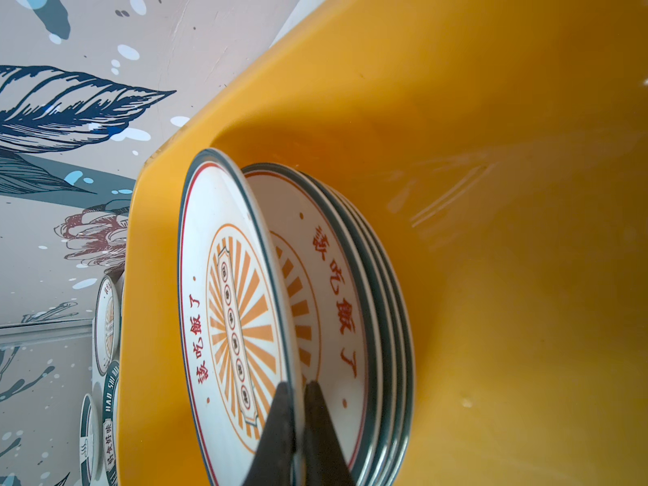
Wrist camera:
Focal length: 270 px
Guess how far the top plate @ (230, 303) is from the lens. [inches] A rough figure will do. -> About 6 in.
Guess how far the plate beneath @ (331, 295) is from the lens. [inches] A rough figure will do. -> About 4 in.
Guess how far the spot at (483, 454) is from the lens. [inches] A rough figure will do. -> About 4 in.
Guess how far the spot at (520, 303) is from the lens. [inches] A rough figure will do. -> About 4 in.
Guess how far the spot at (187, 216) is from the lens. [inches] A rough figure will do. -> About 7 in.
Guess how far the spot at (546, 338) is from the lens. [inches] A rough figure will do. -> About 4 in.
